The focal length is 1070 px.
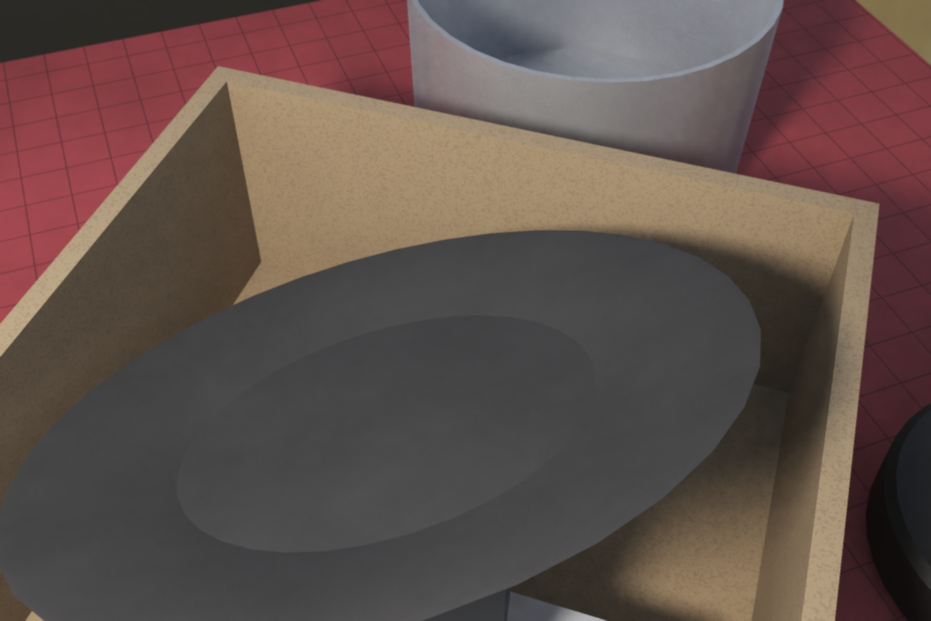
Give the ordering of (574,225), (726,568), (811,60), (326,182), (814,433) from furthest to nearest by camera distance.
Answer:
1. (811,60)
2. (326,182)
3. (574,225)
4. (726,568)
5. (814,433)

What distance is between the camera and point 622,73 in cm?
69.7

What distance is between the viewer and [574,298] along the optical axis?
39.7 centimetres

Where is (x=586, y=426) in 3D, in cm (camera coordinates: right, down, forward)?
(3.6, 3.5, 32.2)

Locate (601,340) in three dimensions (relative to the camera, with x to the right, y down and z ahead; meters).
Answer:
(0.047, 0.010, 0.367)

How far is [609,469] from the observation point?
0.29 metres

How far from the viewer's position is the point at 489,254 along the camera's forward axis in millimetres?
445

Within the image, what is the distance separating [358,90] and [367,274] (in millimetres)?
266

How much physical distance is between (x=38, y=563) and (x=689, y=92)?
35.9 centimetres

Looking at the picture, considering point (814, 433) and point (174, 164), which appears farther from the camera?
point (174, 164)

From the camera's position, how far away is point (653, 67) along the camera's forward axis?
2.300 ft

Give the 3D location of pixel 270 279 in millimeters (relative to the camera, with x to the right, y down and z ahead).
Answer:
(-104, -16, 570)

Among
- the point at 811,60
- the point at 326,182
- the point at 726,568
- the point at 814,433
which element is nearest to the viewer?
the point at 814,433

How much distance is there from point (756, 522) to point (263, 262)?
28.6cm

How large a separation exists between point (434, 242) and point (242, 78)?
122mm

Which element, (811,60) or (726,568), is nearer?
(726,568)

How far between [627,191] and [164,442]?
0.22 meters

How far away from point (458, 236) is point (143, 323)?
15.1cm

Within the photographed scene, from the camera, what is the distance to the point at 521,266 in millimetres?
430

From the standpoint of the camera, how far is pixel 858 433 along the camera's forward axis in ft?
1.67

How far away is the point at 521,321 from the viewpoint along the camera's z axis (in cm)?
40.1

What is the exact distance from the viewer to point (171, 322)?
497mm
